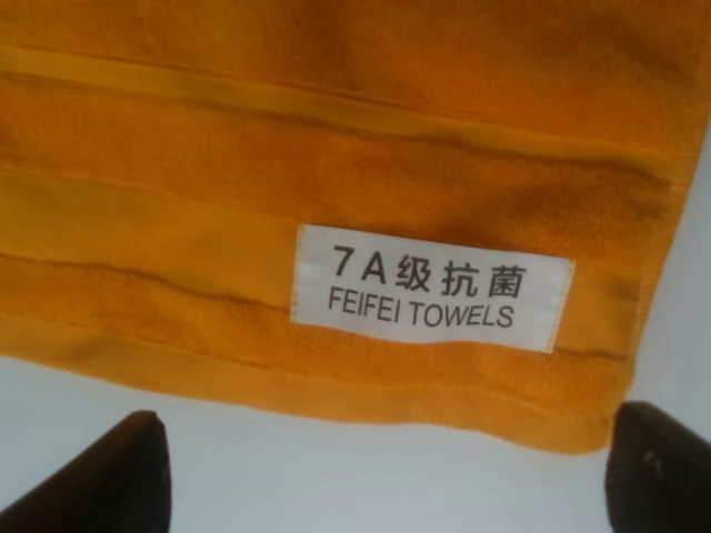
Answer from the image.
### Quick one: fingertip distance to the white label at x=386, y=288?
0.079 meters in a straight line.

